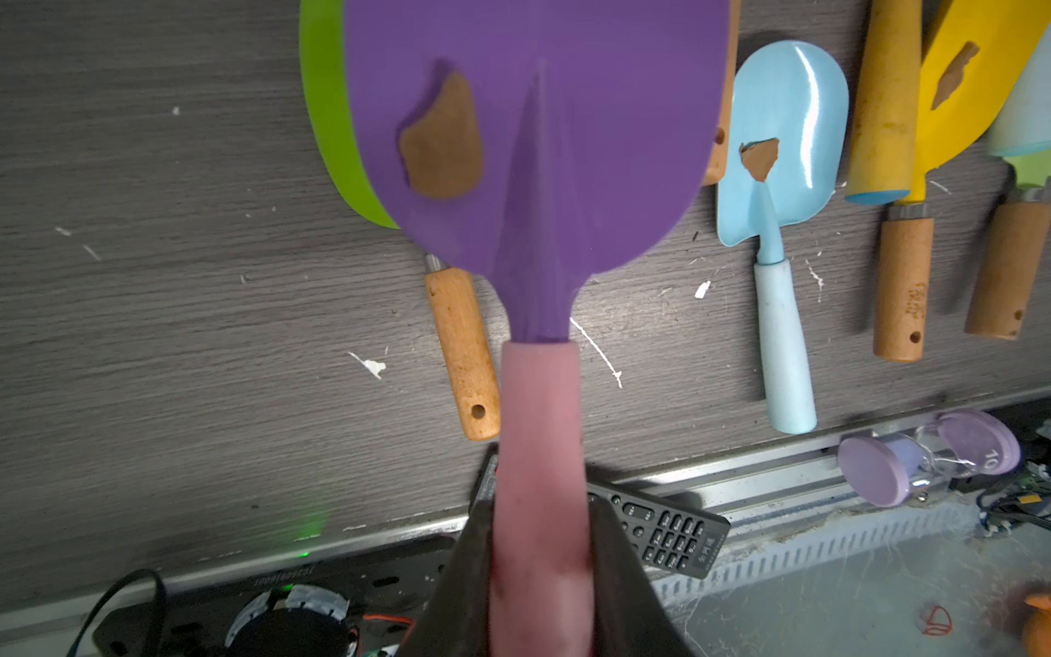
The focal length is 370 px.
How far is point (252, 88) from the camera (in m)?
0.15
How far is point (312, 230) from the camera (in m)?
0.17
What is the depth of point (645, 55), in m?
0.07
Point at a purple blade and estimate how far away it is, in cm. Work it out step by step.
Pixel: (596, 78)
Endpoints: (366, 171), (704, 171)
Size in the image = 704 − 366 = 338 px
Physical size ≈ 6.7 cm
Depth = focal length × physical size ÷ size in the image = 370 × 6.7 ÷ 338 = 7.3 cm
